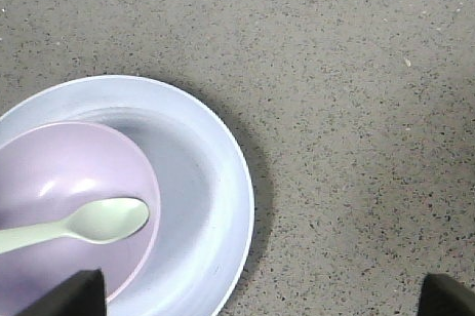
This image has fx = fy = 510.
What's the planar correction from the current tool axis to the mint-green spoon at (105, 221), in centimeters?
11.3 centimeters left and 8.6 centimeters down

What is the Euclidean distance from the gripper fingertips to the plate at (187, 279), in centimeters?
24.1 centimeters

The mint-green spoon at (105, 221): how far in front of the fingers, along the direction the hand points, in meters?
0.229 meters

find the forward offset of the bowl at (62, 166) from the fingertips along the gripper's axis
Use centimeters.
26.3 centimeters

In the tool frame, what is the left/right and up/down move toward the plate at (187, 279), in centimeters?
5.3 centimeters left and 11.9 centimeters down

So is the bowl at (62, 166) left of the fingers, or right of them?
Left

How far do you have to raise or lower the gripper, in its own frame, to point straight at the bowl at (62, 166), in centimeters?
5.7 centimeters down

